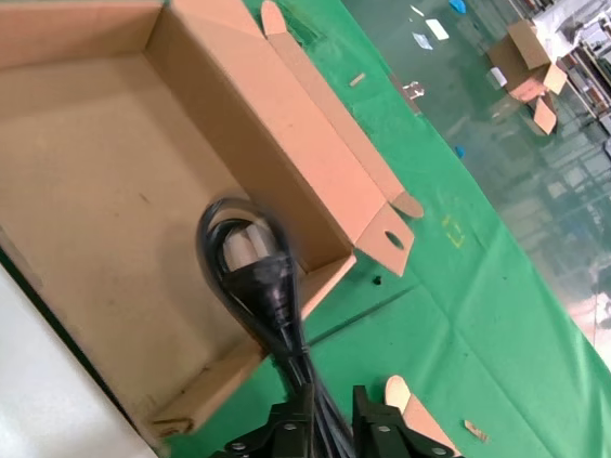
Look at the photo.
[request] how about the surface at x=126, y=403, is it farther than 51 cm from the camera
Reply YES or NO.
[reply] NO
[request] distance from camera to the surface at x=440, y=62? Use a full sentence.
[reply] The distance from the camera to the surface at x=440, y=62 is 348.8 cm.
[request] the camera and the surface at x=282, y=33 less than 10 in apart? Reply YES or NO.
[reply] NO
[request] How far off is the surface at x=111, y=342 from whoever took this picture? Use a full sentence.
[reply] In camera coordinates, the surface at x=111, y=342 has a depth of 24.1 cm.
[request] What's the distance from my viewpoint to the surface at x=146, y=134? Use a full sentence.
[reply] From where the picture was taken, the surface at x=146, y=134 is about 32.3 cm away.
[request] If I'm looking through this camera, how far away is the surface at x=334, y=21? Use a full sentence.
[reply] The surface at x=334, y=21 sits 61.9 cm from the camera.
